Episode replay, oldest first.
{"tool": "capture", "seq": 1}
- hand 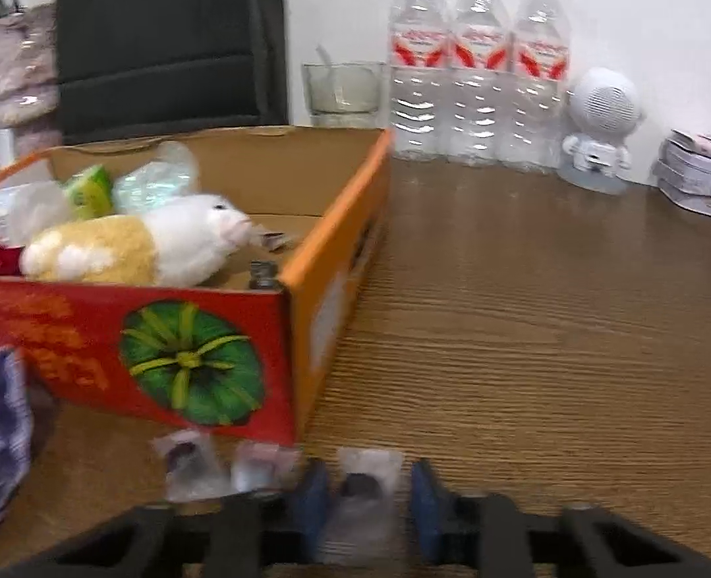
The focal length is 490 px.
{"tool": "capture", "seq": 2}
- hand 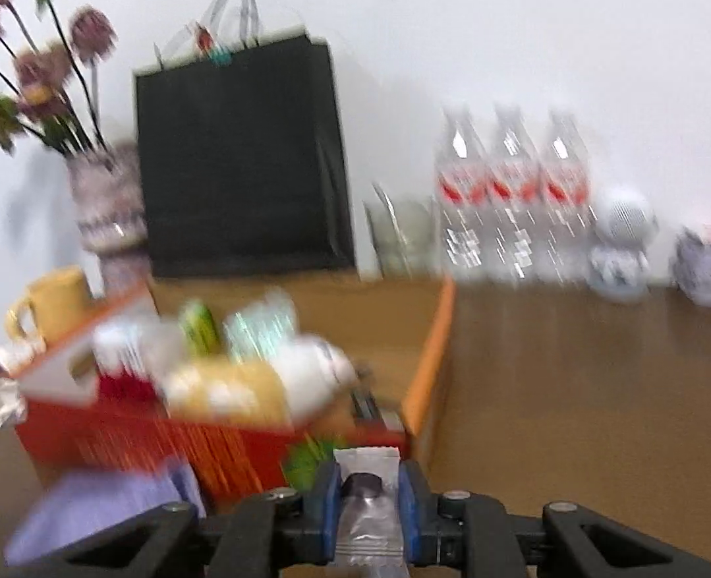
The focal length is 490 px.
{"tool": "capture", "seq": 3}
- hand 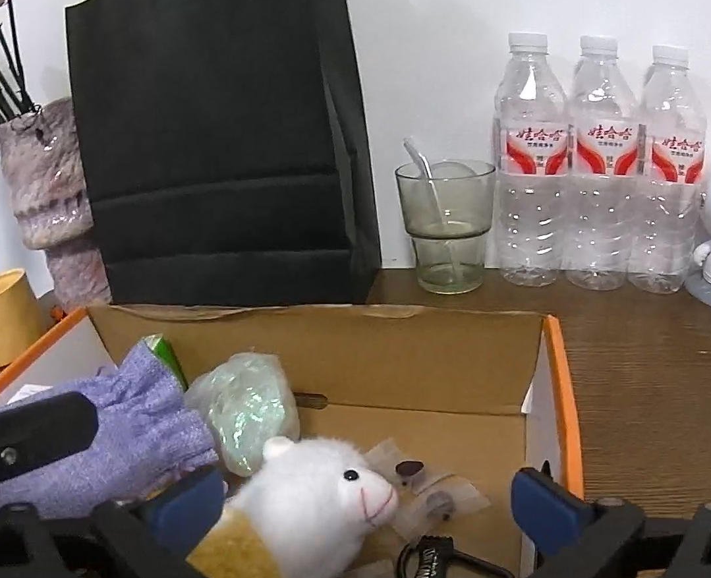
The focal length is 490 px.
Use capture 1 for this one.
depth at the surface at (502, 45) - 0.440 m.
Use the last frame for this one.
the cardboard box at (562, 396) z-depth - 0.184 m.
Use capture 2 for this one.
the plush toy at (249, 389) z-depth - 0.305 m.
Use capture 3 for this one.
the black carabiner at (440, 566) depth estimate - 0.184 m.
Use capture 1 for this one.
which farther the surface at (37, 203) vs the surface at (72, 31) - The surface at (72, 31).
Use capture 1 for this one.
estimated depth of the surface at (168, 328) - 0.158 m.
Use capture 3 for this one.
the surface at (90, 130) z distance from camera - 0.390 m.
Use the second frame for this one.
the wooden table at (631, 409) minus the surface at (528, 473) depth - 0.047 m.
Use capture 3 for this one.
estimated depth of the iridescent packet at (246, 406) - 0.236 m.
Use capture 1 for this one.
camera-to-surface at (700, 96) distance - 0.453 m.
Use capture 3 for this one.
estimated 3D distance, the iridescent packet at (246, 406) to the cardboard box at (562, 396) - 0.150 m.
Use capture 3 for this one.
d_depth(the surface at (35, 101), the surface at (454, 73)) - 0.098 m.
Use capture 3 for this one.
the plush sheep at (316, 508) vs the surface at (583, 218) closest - The plush sheep at (316, 508).
